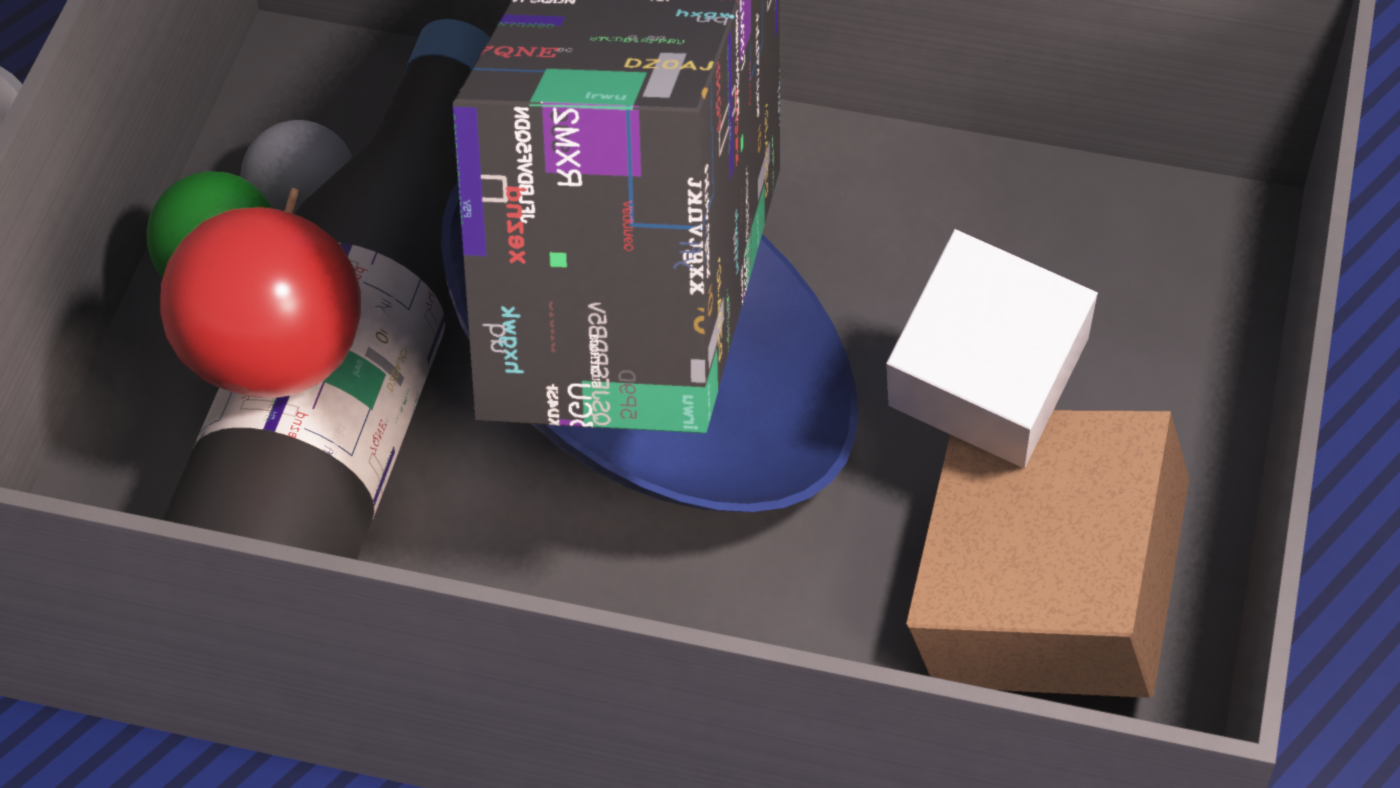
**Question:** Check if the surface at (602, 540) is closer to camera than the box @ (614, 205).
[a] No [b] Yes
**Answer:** [a] No

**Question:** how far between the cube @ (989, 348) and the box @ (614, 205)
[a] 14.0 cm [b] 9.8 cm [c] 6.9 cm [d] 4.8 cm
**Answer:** [a] 14.0 cm

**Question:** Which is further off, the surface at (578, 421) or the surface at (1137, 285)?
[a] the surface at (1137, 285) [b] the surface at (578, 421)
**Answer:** [a] the surface at (1137, 285)

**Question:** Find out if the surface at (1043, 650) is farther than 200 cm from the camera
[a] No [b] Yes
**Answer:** [a] No

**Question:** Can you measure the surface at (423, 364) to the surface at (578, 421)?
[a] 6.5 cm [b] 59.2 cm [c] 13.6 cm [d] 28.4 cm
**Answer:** [c] 13.6 cm

